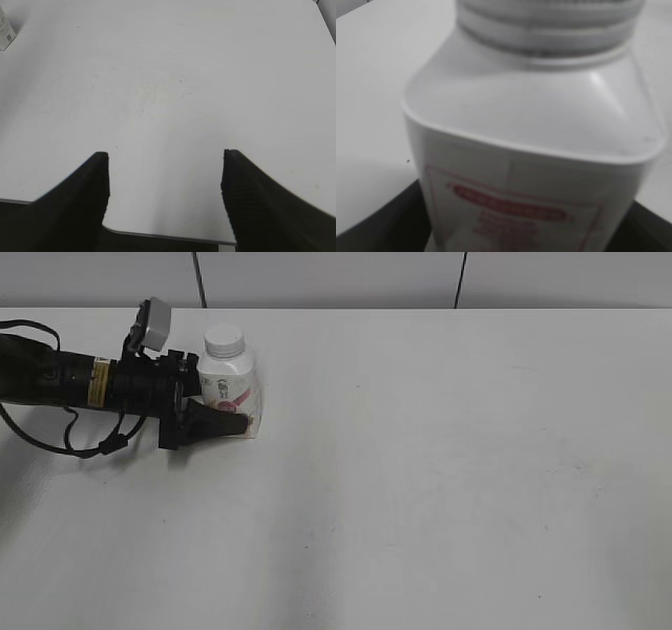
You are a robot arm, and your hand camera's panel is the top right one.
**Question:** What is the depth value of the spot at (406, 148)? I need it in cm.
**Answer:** approx. 14.6 cm

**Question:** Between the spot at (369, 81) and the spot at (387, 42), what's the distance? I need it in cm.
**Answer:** approx. 5.8 cm

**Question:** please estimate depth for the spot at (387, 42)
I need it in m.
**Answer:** approx. 0.229 m

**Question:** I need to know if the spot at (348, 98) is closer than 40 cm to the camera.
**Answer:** yes

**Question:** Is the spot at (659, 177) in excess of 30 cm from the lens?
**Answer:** no

